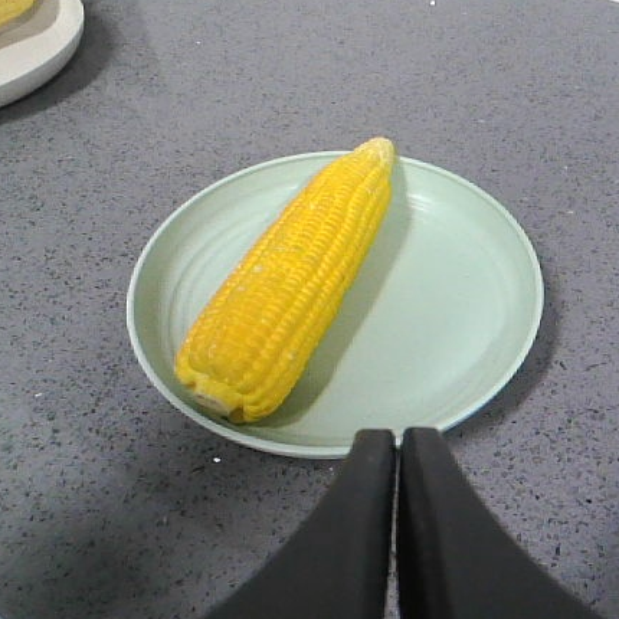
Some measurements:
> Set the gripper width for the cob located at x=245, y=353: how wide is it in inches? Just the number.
1.8
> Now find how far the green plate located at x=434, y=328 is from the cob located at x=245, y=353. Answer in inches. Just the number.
3.4
